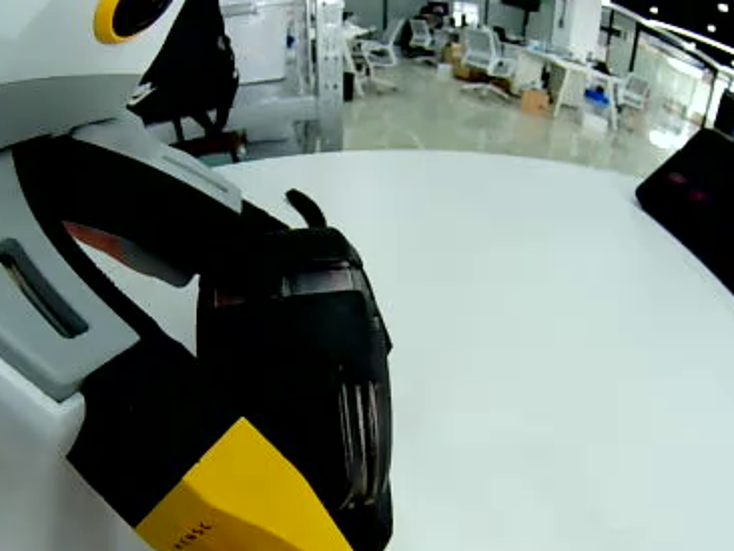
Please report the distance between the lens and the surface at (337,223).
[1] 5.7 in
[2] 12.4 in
[2]
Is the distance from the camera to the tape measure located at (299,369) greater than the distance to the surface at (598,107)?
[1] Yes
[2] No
[2]
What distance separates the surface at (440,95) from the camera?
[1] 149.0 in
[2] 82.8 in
[1]
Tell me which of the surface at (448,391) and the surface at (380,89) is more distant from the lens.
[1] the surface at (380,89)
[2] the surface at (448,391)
[1]
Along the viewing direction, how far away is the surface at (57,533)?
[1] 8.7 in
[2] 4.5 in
[2]
